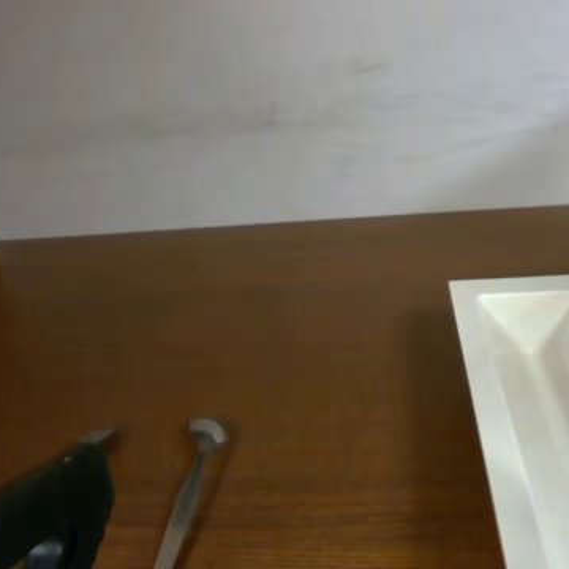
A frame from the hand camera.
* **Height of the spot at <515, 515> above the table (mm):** 50
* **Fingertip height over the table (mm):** 171
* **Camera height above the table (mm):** 249
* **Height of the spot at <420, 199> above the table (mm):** 17
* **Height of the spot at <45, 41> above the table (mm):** 222
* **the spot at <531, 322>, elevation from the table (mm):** 25
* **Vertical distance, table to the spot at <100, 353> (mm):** 0
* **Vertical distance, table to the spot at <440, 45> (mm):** 181
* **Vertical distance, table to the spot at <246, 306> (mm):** 0
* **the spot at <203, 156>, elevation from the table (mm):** 88
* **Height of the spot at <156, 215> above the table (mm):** 21
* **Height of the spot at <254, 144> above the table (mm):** 97
